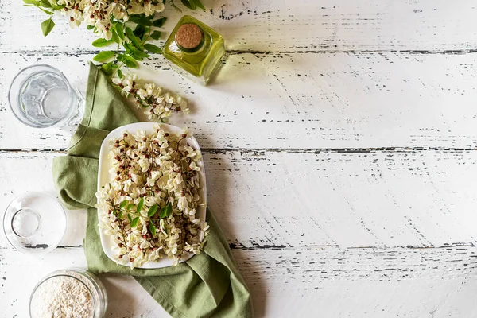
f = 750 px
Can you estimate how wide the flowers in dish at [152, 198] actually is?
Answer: Best guess: 139 mm.
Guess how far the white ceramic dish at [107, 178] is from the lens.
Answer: Roughly 1009 mm from the viewpoint.
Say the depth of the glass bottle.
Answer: Close to 963 mm.
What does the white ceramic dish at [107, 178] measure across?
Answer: 143 mm, roughly.
